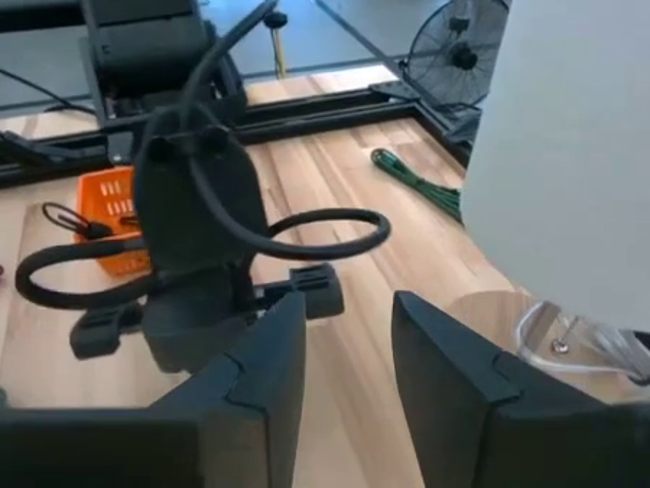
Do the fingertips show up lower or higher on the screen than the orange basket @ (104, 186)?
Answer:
lower
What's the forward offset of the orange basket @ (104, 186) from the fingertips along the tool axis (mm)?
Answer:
379 millimetres
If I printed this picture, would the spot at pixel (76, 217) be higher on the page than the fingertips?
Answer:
yes
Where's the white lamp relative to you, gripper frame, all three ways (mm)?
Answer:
right: 110 millimetres / up: 2 millimetres / forward: 76 millimetres
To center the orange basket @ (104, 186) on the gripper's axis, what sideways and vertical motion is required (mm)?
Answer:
left: 225 millimetres / down: 73 millimetres
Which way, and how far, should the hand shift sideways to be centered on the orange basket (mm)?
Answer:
left: 225 millimetres
